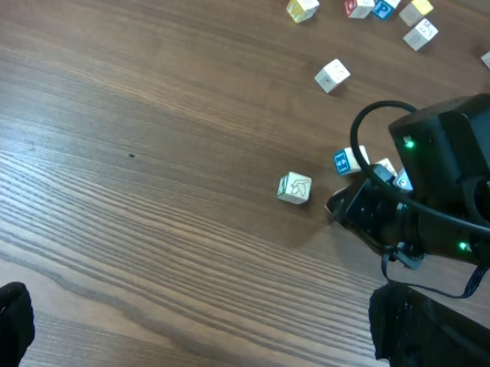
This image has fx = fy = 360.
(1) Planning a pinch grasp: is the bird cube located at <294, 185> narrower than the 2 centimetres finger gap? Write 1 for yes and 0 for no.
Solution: 0
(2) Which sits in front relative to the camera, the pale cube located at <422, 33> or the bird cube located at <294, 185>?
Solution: The bird cube, it seems.
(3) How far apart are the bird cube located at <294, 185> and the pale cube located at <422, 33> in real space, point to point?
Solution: Straight line: 342 millimetres.
